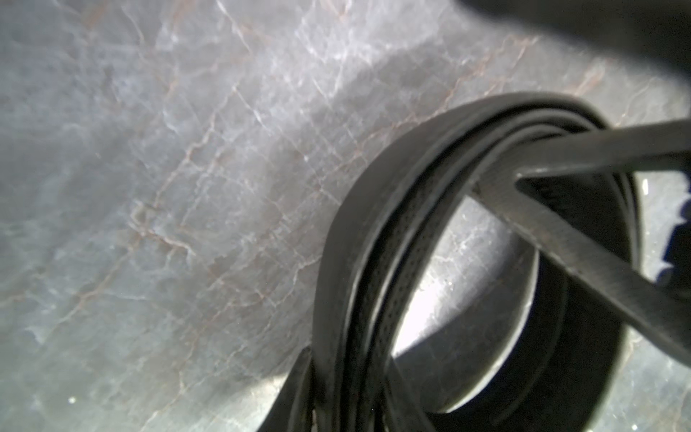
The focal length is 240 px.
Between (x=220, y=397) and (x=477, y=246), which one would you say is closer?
(x=220, y=397)

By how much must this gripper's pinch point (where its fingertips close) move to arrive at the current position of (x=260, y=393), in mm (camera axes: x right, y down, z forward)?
(-33, 15, 1)

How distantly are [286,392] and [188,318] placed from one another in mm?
44

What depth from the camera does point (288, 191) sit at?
88 mm

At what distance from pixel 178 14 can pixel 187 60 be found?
0.039ft

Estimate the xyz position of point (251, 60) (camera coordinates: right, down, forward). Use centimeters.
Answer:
(-3.0, -4.8, 7.9)

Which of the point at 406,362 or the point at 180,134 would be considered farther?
the point at 406,362

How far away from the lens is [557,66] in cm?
11.0

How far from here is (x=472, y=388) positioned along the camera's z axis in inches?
4.95

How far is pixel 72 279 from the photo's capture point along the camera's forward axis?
0.246 ft

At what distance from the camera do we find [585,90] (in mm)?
117

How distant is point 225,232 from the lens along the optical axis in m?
0.084

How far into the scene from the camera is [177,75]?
0.075 meters

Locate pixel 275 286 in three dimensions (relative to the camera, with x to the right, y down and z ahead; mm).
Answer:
(-26, 24, 92)

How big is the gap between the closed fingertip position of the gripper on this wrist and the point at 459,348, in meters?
0.063

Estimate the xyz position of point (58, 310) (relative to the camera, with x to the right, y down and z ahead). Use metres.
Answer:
(-0.089, 0.027, 0.075)

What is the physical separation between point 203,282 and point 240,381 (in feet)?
0.131

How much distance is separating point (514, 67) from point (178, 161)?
138 mm

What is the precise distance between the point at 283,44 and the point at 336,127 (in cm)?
3.0

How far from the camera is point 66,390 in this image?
7.9 cm

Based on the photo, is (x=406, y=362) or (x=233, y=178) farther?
(x=406, y=362)

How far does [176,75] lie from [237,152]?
0.027 meters

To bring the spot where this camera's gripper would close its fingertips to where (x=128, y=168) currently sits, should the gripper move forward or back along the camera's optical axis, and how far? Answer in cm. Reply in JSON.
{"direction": "back", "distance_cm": 2.0}

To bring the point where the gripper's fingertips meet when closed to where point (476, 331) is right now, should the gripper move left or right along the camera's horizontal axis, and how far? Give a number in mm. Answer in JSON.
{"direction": "right", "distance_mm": 66}

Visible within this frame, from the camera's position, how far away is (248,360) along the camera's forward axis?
93 millimetres
